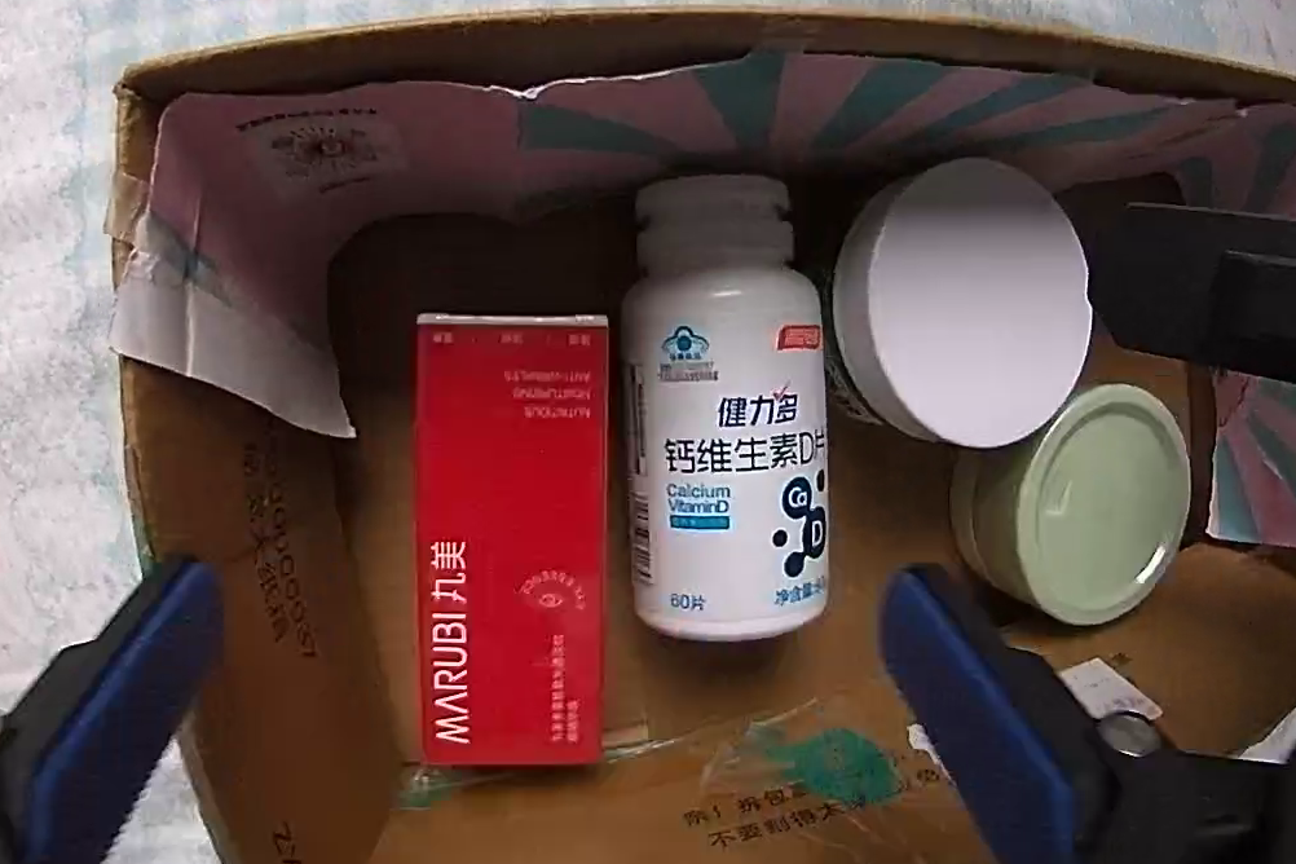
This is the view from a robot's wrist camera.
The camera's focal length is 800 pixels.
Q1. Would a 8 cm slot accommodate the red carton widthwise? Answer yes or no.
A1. yes

